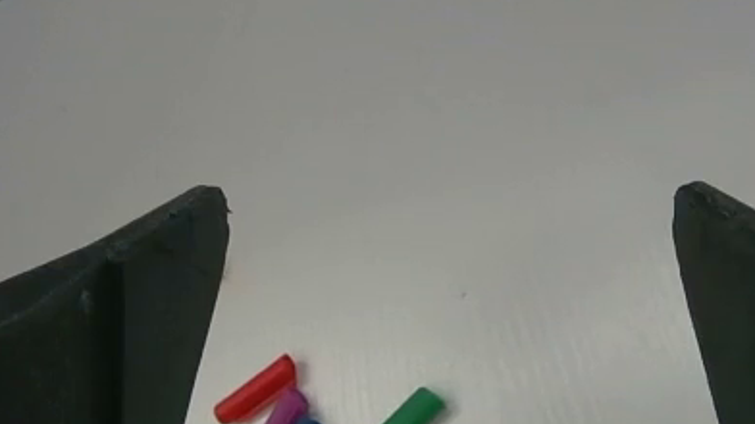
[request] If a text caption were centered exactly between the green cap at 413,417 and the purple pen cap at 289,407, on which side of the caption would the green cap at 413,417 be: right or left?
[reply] right
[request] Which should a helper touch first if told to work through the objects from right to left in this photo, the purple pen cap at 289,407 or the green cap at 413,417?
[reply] the green cap
